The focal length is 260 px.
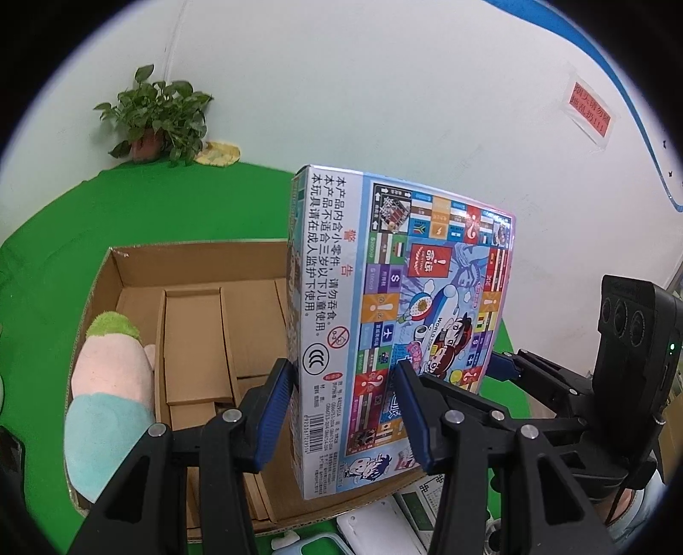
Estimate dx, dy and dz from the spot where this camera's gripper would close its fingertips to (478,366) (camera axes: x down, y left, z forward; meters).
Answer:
(0.010, -0.080, 0.007)

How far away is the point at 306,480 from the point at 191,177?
2.716 ft

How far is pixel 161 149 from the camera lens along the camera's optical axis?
0.694m

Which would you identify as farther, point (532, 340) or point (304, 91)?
point (532, 340)

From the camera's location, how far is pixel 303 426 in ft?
0.337

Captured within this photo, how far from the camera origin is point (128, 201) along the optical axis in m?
0.478

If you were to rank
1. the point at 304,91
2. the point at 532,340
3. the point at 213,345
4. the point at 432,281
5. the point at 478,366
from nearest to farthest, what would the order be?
the point at 432,281 → the point at 478,366 → the point at 213,345 → the point at 304,91 → the point at 532,340

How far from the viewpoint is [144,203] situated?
488 millimetres

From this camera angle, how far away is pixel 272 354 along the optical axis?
0.305m

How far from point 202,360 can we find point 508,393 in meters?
0.451

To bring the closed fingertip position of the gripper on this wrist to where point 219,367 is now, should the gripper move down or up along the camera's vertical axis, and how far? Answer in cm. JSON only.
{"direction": "down", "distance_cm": 3.7}

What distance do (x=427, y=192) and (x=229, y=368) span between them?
0.220 metres

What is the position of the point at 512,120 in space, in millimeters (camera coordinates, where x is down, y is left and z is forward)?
(-542, -532, 564)

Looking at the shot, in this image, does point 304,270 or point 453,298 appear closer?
point 304,270

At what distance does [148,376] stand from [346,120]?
831 millimetres

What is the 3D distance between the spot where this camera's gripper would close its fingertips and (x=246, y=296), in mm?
268

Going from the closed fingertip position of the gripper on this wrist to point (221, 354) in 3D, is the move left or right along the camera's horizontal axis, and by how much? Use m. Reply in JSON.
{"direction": "left", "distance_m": 0.121}

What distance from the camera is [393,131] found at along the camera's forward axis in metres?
0.697

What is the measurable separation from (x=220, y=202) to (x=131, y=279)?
350 mm

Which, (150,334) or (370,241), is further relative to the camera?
(150,334)

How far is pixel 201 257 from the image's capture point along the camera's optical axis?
1.061ft

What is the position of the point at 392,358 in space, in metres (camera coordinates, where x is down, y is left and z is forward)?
(0.029, -0.021, 0.111)

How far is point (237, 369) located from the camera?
0.275 meters

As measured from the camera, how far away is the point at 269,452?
6.9cm

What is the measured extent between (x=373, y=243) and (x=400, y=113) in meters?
0.787

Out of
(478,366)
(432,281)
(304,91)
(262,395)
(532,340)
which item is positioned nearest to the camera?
(262,395)

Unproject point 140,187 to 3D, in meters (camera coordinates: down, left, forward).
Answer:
(-0.304, 0.595, 0.543)
